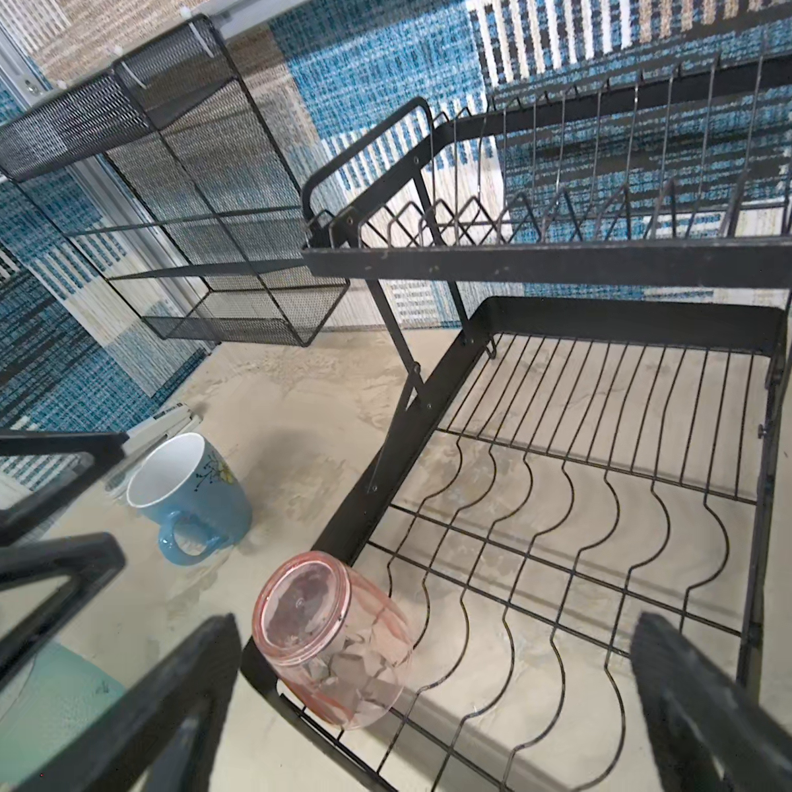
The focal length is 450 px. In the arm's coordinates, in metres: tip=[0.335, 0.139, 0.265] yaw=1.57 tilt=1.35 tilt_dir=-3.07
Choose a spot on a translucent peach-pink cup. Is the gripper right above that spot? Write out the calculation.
Translucent peach-pink cup: at (332, 637)
Where the gripper would land: below the image
Offset right in the image ≈ -0.110 m
Offset up in the image ≈ 0.073 m
Image right, in the arm's axes = (cos(yaw), sin(yaw)) = (cos(1.57), sin(1.57)) = (0.001, 1.000)
Image up, in the arm's axes = (-sin(yaw), cos(yaw)) = (-1.000, 0.001)
Move = offset right * image right + offset up * image up = -0.110 * (0.001, 1.000) + 0.073 * (-1.000, 0.001) = (-0.073, -0.110) m
New position = tip + move = (0.335, 0.139) + (-0.073, -0.110) = (0.262, 0.029) m
Distance to move = sqrt((-0.073)^2 + (-0.110)^2) = 0.132 m
Lined up (within 0.02 m)? 0.132 >= 0.02, so no
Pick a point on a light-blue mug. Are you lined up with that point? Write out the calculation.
Light-blue mug: at (192, 497)
Where the gripper would land: below the image
Offset right in the image ≈ -0.294 m
Offset up in the image ≈ 0.223 m
Image right, in the arm's axes = (cos(yaw), sin(yaw)) = (cos(1.57), sin(1.57)) = (0.001, 1.000)
Image up, in the arm's axes = (-sin(yaw), cos(yaw)) = (-1.000, 0.001)
Move = offset right * image right + offset up * image up = -0.294 * (0.001, 1.000) + 0.223 * (-1.000, 0.001) = (-0.223, -0.294) m
New position = tip + move = (0.335, 0.139) + (-0.223, -0.294) = (0.112, -0.155) m
Distance to move = sqrt((-0.223)^2 + (-0.294)^2) = 0.369 m
Lined up (within 0.02 m)? 0.369 >= 0.02, so no
